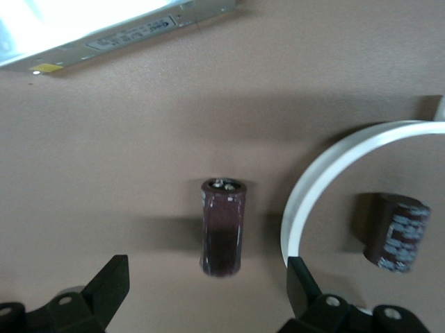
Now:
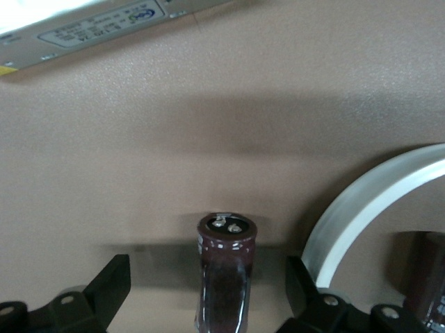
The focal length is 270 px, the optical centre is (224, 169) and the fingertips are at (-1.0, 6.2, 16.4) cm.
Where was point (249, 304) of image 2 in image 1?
[242, 252]
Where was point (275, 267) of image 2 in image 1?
[261, 223]
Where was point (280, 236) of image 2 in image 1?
[265, 197]
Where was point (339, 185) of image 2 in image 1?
[312, 154]
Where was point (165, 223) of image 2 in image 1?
[175, 187]
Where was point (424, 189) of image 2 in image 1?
[378, 157]
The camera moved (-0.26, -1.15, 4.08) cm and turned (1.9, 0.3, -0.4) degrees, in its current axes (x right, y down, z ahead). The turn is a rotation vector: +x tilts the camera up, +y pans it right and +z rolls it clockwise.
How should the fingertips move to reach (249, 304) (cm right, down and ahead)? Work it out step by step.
In image 1: (242, 252)
Lens distortion: small
With the camera's turn undone = (242, 252) rotated by (-1.9, -0.3, 0.4) degrees = (240, 262)
Parallax in y = 262 - 304 = -42 px
Pixels from centre = 262 - 169 = 93 px
Depth = (focal length * move down - pixels from centre * move ahead) / parallax = (270 * (-1.15) - 93 * 4.08) / (-42) = (-310.5 - 379.44) / (-42) = -689.94 / (-42) = 16.4 cm
Right of the camera = (x - centre x) * depth / focal length = (249 - 224) * 16.4 / 270 = 1.5 cm
Down from the camera = (y - centre y) * depth / focal length = (304 - 169) * 16.4 / 270 = 8.2 cm
From the fingertips = (right, down, depth) - fingertips = (1.5, 8.2, 16.4) - (-1.0, 6.2, 16.4) = (2.5, 2.0, 0.0) cm
Between the fingers? no
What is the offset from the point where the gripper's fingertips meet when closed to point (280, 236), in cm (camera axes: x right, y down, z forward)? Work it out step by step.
In image 1: (265, 197)
Lens distortion: small
With the camera's turn undone = (265, 197) rotated by (-1.9, -0.3, 0.4) degrees = (263, 206)
Parallax in y = 206 - 236 = -30 px
Pixels from centre = 206 - 169 = 37 px
Depth = (focal length * move down - pixels from centre * move ahead) / parallax = (270 * (-1.15) - 37 * 4.08) / (-30) = (-310.5 - 150.96) / (-30) = -461.46 / (-30) = 15.4 cm
Right of the camera = (x - centre x) * depth / focal length = (280 - 224) * 15.4 / 270 = 3.2 cm
Down from the camera = (y - centre y) * depth / focal length = (236 - 169) * 15.4 / 270 = 3.8 cm
From the fingertips = (right, down, depth) - fingertips = (3.2, 3.8, 15.4) - (-1.0, 6.2, 16.4) = (4.2, -2.4, -1.0) cm
Between the fingers? no
